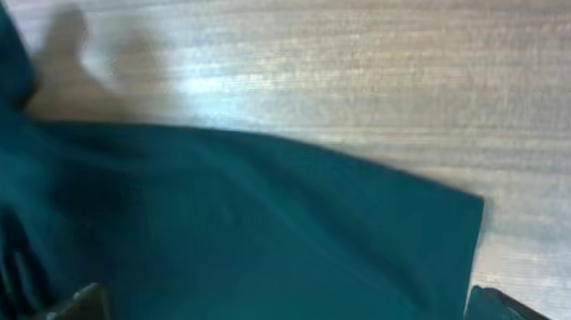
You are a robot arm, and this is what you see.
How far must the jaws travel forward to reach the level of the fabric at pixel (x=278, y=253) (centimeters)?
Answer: 16.9
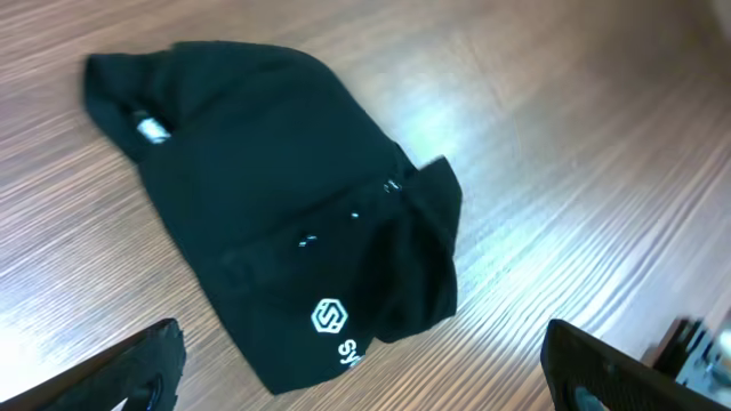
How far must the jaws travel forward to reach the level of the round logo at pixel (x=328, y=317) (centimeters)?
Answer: 11.0
